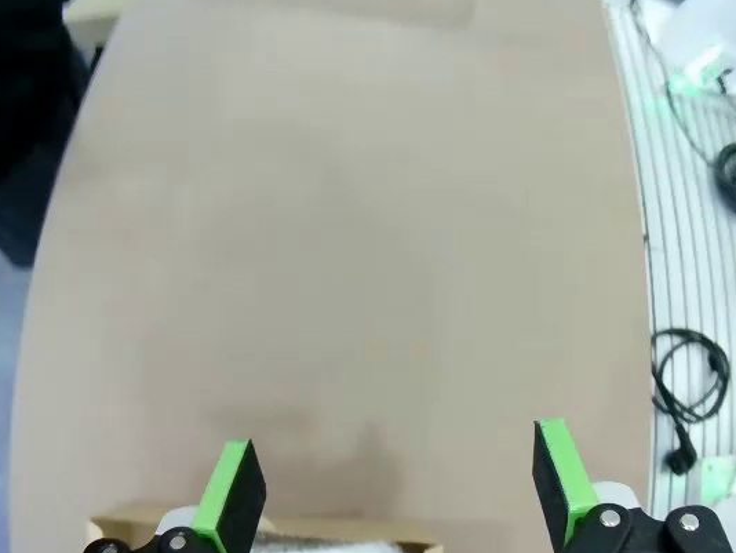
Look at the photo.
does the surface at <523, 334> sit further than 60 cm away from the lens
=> no
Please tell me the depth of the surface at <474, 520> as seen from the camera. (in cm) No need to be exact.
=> 38 cm
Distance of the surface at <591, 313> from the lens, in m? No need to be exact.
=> 0.44 m
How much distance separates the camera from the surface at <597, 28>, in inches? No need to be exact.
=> 22 in
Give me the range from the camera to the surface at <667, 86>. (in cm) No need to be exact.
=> 70 cm
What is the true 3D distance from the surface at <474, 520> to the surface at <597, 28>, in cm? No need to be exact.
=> 59 cm
